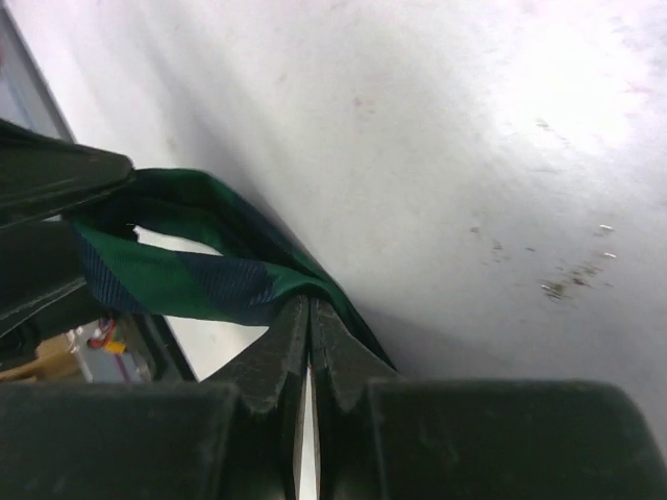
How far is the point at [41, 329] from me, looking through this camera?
Roughly 13.1 inches from the viewpoint.
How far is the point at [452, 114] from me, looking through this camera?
Roughly 3.7 inches from the viewpoint.
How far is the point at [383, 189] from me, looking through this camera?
Roughly 4.6 inches from the viewpoint.
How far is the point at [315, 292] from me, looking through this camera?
Roughly 5.6 inches from the viewpoint.
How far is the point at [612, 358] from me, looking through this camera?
Roughly 3.4 inches from the viewpoint.
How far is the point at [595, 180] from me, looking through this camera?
Roughly 3.1 inches from the viewpoint.
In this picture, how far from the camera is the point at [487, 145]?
Depth: 3.6 inches.
